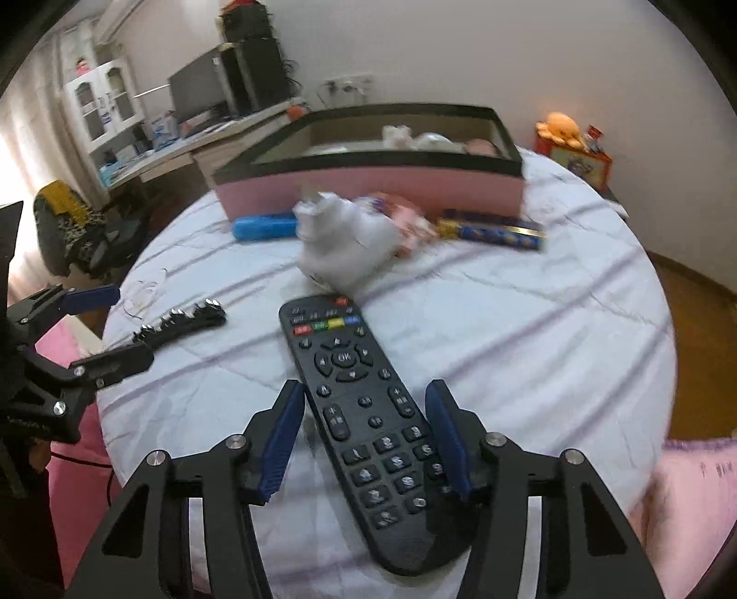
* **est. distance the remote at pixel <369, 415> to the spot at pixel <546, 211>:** 22.6 cm
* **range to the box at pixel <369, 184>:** 20.0 cm
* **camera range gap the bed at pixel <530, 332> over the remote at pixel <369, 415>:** 3.0 cm
